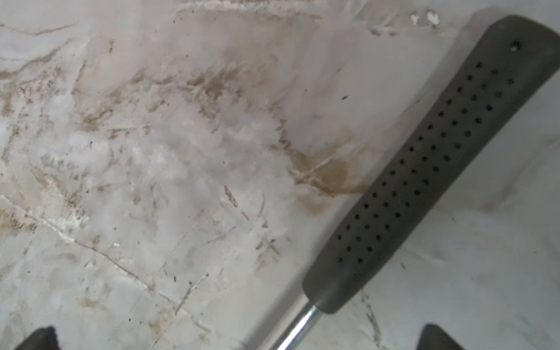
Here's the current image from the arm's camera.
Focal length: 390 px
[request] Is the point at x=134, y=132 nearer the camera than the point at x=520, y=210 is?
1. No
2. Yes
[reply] 1
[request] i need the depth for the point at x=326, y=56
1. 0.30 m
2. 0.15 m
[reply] 2
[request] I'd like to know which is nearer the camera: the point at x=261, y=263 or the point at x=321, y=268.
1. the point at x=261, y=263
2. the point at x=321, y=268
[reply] 2
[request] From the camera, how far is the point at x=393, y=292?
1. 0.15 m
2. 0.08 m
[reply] 1
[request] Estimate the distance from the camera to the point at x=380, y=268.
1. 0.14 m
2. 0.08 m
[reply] 1
